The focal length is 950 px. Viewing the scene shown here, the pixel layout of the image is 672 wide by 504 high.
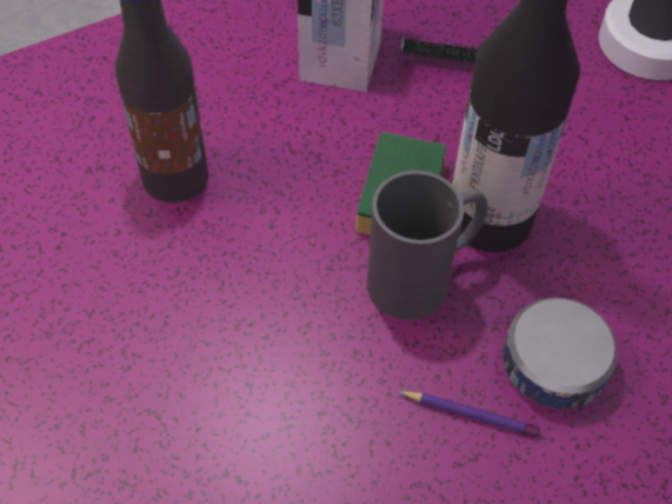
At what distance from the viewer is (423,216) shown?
2.517 feet

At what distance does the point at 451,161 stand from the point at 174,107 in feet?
0.875

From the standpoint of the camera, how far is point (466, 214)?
2.602 feet

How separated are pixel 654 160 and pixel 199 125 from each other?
42.1cm

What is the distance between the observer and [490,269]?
2.651 feet

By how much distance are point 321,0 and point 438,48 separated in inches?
5.67

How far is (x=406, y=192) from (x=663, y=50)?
0.346m

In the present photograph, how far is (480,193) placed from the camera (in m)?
0.740

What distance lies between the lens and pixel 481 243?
0.809 m

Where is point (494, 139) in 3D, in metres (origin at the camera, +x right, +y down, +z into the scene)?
(0.119, -0.084, 0.705)

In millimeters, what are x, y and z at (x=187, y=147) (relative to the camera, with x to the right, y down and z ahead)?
(-124, -87, 794)

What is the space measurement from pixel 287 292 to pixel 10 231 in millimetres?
248

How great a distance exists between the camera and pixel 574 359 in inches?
28.33

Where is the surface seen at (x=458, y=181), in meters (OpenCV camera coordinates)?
(0.101, -0.058, 0.781)

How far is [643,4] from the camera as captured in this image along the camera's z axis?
90.5cm

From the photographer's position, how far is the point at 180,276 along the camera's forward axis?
2.623ft

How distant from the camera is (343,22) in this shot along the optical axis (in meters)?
0.858
